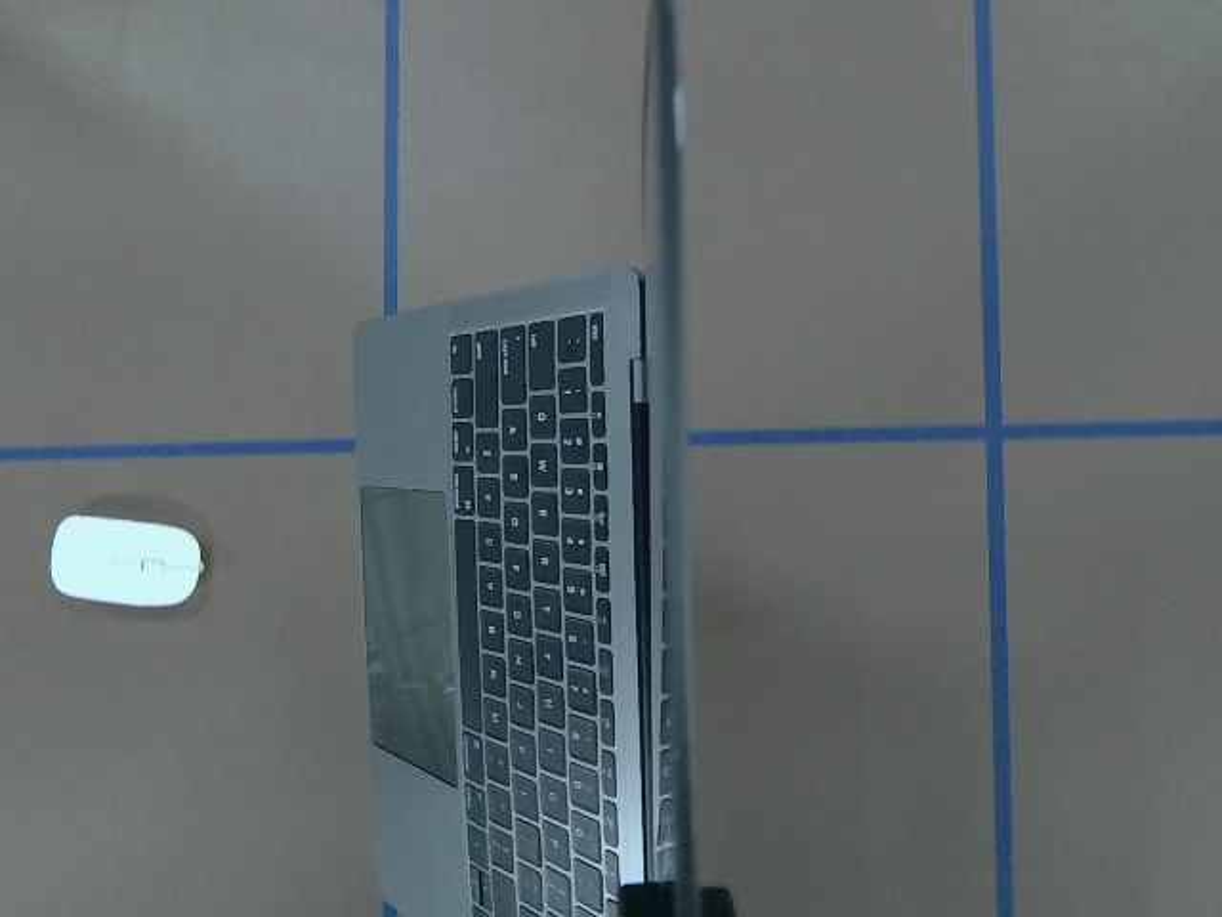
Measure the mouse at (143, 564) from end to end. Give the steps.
Real span ~ 10.6 cm
Edge pixels: (53, 554), (201, 571)
Apparent span = sqrt((201 - 53)**2 + (571 - 554)**2) = 149 px
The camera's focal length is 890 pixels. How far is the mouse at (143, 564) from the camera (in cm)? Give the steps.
Depth = focal length * real span / apparent span = 890 * 10.6 / 149 = 63.3 cm
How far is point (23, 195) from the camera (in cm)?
63.6
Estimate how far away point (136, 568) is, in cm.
60.0
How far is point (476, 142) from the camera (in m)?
0.611
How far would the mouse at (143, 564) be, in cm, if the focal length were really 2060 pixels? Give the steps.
Depth = focal length * real span / apparent span = 2060 * 10.6 / 149 = 146.6 cm
